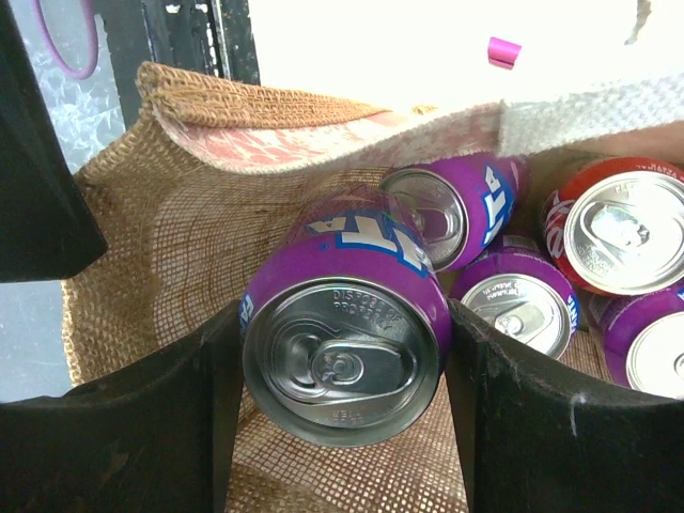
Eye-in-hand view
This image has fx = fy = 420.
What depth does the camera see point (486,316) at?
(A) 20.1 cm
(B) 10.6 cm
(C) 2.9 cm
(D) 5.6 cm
(A)

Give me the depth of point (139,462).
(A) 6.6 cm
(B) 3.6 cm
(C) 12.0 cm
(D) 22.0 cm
(A)

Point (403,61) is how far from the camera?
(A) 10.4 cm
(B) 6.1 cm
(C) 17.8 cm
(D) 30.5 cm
(D)

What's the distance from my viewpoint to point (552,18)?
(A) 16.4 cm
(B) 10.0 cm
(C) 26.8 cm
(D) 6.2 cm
(C)

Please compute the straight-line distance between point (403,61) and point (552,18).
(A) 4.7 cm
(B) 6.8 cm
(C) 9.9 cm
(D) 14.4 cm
(C)

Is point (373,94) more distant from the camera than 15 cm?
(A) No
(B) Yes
(B)

